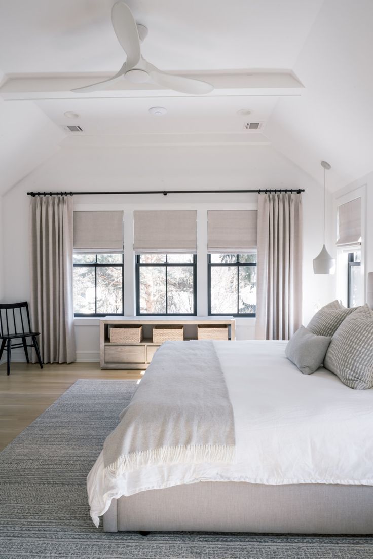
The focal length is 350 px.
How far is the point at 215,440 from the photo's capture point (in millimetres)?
1638

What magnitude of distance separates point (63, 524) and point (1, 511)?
1.28ft

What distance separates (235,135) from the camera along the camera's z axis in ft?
14.9

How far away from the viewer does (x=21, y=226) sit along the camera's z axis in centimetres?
486

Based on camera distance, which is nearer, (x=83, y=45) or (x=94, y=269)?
(x=83, y=45)

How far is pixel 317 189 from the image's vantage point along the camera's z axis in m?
4.65

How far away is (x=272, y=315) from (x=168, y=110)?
2.76 metres

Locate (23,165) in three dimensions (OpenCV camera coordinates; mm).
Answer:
(-2120, -1484, 4551)

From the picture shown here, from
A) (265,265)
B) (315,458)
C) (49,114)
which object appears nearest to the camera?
(315,458)

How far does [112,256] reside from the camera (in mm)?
4965

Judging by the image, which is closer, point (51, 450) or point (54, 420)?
point (51, 450)

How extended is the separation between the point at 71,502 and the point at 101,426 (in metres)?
0.91

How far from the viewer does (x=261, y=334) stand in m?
4.57

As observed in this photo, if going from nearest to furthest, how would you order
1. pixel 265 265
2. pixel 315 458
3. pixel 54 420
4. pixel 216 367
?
1. pixel 315 458
2. pixel 216 367
3. pixel 54 420
4. pixel 265 265

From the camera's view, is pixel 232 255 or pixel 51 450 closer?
pixel 51 450

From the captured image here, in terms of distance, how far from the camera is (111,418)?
3.04 metres

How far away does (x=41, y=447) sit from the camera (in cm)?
260

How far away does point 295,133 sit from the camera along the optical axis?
3.92 meters

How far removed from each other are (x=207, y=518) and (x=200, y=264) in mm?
3409

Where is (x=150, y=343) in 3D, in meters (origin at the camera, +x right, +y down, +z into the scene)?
(-0.46, 0.83, 4.49)

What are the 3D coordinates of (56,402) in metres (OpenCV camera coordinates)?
(-1.28, 1.21, 3.43)

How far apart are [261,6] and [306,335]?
2.23 metres

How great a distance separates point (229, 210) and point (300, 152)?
112cm
